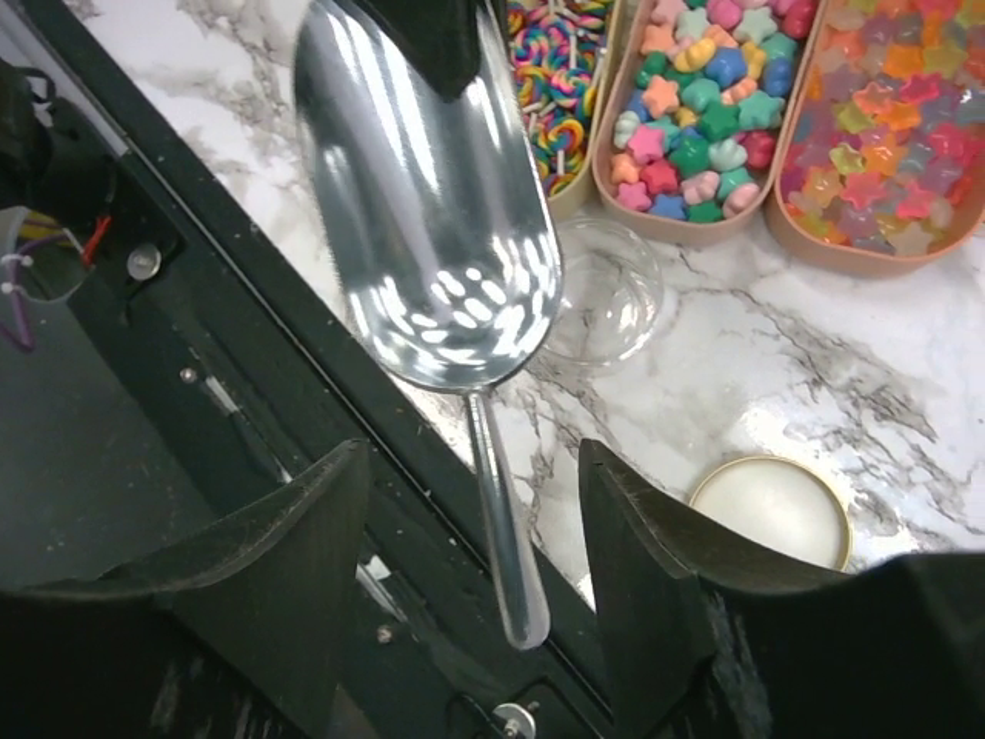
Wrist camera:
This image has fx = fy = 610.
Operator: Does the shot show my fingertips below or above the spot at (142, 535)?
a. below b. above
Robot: b
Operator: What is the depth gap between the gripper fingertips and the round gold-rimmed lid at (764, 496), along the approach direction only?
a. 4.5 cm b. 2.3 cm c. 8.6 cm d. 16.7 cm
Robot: c
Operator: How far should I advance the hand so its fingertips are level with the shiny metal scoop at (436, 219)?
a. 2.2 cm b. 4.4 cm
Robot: b
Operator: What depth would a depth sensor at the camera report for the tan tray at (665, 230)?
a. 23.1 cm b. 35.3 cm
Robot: b
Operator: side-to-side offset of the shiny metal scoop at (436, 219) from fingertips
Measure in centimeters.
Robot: left 0.9 cm
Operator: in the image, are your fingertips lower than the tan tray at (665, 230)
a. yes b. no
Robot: a
